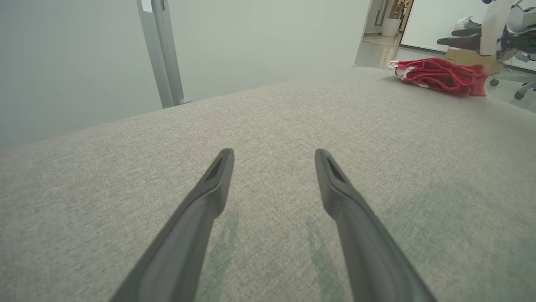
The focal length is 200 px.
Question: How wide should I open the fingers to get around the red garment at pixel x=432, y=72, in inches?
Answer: 2.2

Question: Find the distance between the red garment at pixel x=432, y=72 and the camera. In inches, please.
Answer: 14.3

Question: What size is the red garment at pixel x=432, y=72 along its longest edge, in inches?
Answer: 6.7

